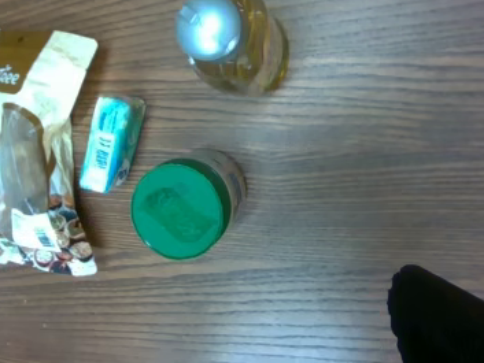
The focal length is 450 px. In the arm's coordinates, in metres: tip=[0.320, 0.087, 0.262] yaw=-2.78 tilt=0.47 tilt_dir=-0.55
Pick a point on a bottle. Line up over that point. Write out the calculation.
Bottle: pixel (229, 33)
Going straight down, the gripper lands at: (282, 146)
Offset right in the picture ≈ -0.012 m
Offset up in the picture ≈ 0.069 m
Picture right, in the arm's axes = (cos(yaw), sin(yaw)) = (cos(-2.78), sin(-2.78)) = (-0.935, -0.354)
Picture up, in the arm's axes = (-sin(yaw), cos(yaw)) = (0.354, -0.935)
Move = offset right · picture right + offset up · picture up = -0.012 · (-0.935, -0.354) + 0.069 · (0.354, -0.935) = (0.036, -0.060) m
Target = tip + move = (0.320, 0.087) + (0.036, -0.060) = (0.356, 0.027) m
Distance to move = √(0.036² + (-0.060)²) = 0.070 m
Lined up before moving (within 0.02 m)? 0.070 ≥ 0.02, so no
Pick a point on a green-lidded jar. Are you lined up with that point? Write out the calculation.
Green-lidded jar: pixel (189, 193)
Going straight down, the gripper lands at: (282, 146)
Offset right in the picture ≈ -0.052 m
Offset up in the picture ≈ -0.024 m
Picture right, in the arm's axes = (cos(yaw), sin(yaw)) = (cos(-2.78), sin(-2.78)) = (-0.935, -0.354)
Picture up, in the arm's axes = (-sin(yaw), cos(yaw)) = (0.354, -0.935)
Move = offset right · picture right + offset up · picture up = -0.052 · (-0.935, -0.354) + (-0.024) · (0.354, -0.935) = (0.040, 0.041) m
Target = tip + move = (0.320, 0.087) + (0.040, 0.041) = (0.360, 0.128) m
Distance to move = √(0.040² + 0.041²) = 0.057 m
Lined up (within 0.02 m)? 0.057 ≥ 0.02, so no
